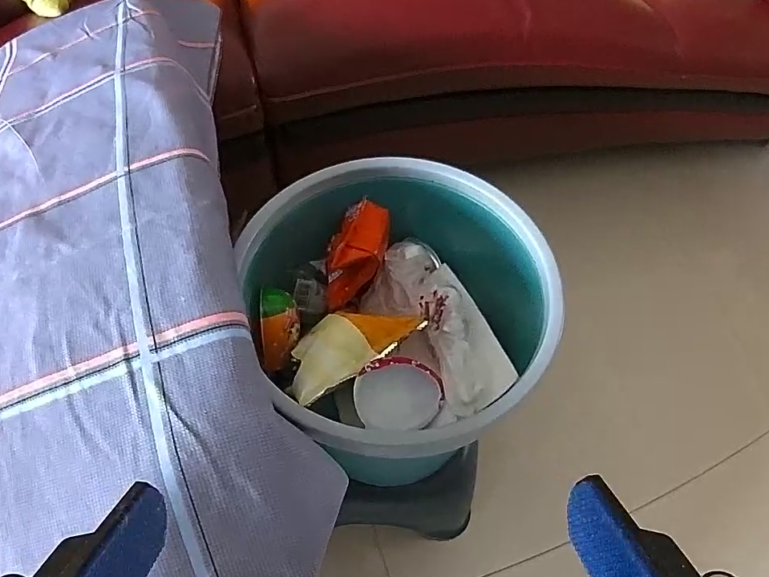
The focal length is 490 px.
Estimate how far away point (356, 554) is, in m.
0.64
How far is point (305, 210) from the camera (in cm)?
37.4
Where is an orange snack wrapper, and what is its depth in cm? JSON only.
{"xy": [358, 248], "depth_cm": 35.0}
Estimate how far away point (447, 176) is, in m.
0.36
